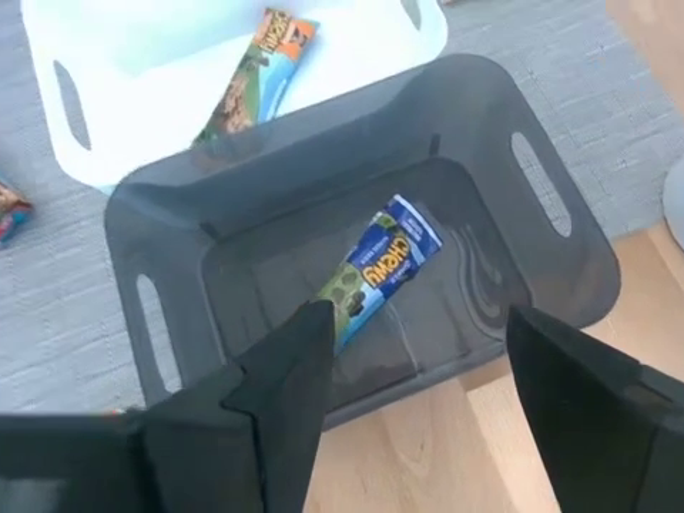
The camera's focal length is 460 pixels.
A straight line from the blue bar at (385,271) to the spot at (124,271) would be 0.122 m long.
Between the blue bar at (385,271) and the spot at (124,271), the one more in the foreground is the spot at (124,271).
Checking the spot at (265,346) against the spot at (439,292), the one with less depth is the spot at (265,346).
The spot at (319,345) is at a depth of 0.093 m.
